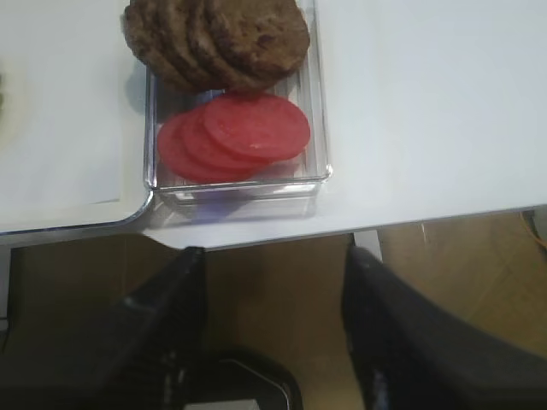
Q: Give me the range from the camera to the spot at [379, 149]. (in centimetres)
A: 34.6cm
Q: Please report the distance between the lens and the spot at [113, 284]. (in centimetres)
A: 111.3cm
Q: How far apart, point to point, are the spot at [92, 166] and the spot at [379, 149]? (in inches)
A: 9.4in
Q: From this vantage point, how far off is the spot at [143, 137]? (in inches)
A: 13.9in
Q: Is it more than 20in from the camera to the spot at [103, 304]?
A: Yes
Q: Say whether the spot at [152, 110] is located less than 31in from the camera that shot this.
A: Yes
